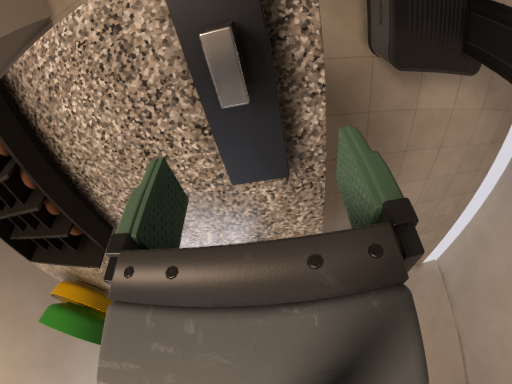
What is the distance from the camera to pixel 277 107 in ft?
0.662

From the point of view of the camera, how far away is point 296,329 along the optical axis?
0.049 metres

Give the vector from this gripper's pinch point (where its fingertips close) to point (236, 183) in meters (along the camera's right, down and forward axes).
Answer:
(-0.022, 0.004, 0.144)

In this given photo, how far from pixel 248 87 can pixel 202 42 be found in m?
0.054

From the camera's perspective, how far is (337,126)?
3.701 feet

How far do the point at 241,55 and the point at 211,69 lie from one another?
0.030 meters

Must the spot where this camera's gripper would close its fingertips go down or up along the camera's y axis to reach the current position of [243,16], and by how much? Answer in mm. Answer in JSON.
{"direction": "up", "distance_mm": 117}

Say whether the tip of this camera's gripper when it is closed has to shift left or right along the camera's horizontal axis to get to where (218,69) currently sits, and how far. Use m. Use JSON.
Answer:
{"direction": "left", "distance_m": 0.024}

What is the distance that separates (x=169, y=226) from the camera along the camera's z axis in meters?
0.118

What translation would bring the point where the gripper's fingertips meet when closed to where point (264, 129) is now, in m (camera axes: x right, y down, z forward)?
(0.009, -0.046, 0.089)

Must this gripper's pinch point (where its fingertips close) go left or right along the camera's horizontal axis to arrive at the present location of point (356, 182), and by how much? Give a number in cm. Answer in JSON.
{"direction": "right", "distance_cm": 4.5}

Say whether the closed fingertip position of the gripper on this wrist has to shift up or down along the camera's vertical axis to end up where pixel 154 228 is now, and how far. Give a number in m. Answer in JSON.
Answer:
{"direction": "down", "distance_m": 0.031}

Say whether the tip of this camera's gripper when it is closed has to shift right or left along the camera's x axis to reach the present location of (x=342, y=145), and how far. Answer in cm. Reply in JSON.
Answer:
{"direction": "right", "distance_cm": 4.4}

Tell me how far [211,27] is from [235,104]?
6.1cm

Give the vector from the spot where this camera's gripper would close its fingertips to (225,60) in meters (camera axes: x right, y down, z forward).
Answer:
(-0.019, -0.073, 0.007)

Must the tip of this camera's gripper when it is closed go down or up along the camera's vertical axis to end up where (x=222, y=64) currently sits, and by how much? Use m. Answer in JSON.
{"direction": "up", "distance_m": 0.071}

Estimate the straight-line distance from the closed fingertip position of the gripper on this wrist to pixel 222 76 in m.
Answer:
0.071

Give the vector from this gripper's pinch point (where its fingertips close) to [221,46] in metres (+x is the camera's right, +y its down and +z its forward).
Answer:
(-0.021, -0.080, 0.000)

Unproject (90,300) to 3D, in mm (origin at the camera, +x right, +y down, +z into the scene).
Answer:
(-601, 394, 636)

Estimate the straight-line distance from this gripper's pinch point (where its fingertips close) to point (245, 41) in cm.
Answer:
10.6
